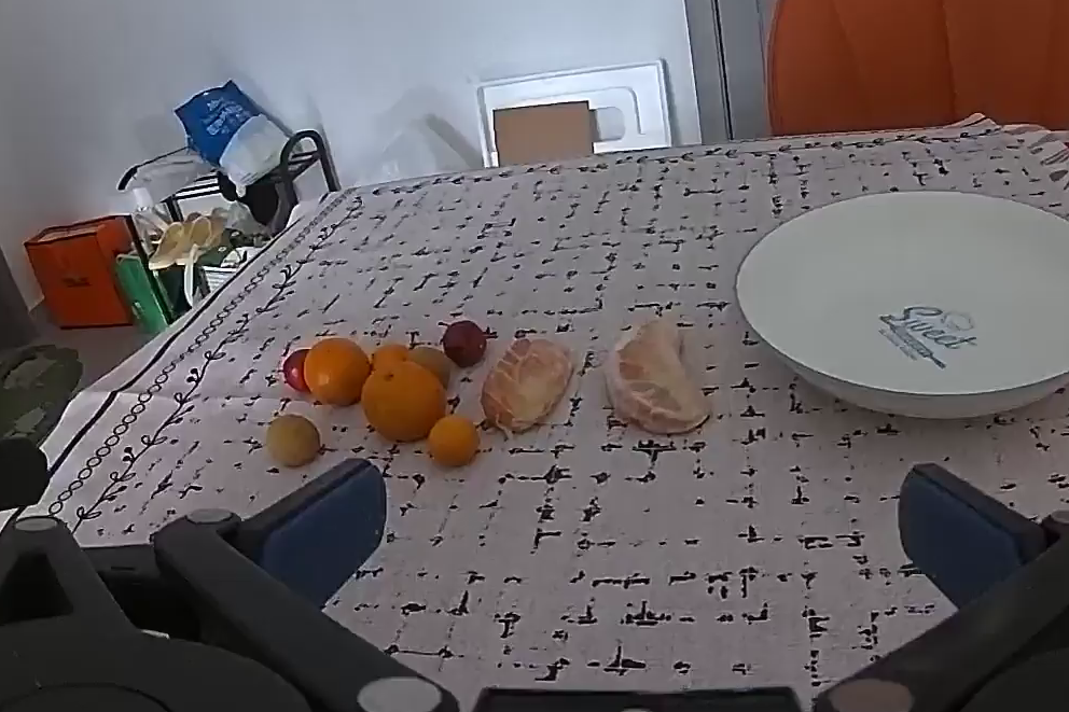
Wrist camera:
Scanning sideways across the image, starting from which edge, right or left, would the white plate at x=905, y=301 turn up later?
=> left
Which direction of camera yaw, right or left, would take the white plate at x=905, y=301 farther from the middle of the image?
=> left
